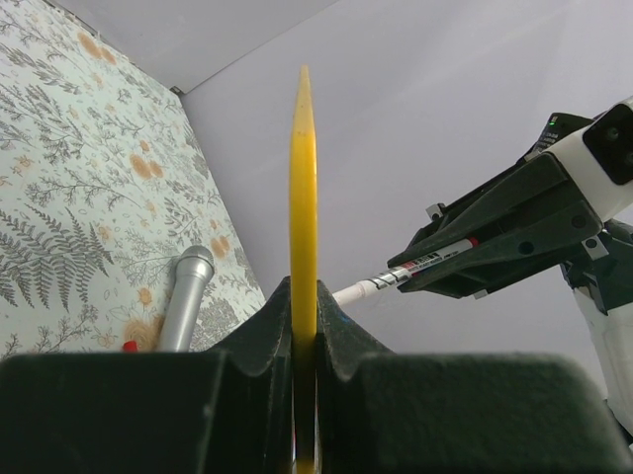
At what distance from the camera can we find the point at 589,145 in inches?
9.29

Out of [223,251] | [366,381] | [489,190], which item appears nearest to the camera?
[366,381]

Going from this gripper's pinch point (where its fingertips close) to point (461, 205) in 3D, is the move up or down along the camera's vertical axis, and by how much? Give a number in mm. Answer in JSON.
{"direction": "up", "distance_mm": 44}

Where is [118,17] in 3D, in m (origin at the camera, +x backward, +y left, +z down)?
(-0.631, 0.314, -0.368)

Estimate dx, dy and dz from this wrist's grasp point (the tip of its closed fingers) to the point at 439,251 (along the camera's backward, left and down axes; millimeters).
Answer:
(-98, -85, -11)

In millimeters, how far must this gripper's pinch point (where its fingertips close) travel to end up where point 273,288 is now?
658

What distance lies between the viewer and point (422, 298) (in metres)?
0.73

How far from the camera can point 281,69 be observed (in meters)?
0.82

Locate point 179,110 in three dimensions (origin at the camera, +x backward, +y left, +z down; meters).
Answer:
(-0.788, 0.264, -0.267)

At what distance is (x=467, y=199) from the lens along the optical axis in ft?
0.94

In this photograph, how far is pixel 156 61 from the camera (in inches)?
29.50

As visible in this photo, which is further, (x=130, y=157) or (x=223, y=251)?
(x=223, y=251)

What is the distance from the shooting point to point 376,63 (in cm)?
76.9

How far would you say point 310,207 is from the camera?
0.08m

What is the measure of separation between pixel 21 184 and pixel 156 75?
1.729 ft

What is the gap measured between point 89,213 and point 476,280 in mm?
376

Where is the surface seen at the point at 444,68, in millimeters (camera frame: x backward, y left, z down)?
(-736, -260, -329)

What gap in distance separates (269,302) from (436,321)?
674mm

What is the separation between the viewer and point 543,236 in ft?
0.78

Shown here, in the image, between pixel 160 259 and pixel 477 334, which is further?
pixel 477 334

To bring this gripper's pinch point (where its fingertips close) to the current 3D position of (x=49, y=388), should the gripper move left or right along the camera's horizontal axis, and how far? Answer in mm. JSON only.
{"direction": "left", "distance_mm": 20}

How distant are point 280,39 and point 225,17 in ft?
0.45

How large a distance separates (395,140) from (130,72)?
49.0cm

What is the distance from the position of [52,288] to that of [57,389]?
0.35 m

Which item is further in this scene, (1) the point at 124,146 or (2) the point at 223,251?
(2) the point at 223,251

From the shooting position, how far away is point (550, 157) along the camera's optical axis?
0.24m

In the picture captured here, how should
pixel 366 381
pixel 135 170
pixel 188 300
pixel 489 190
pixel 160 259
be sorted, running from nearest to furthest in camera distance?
pixel 366 381, pixel 489 190, pixel 188 300, pixel 160 259, pixel 135 170
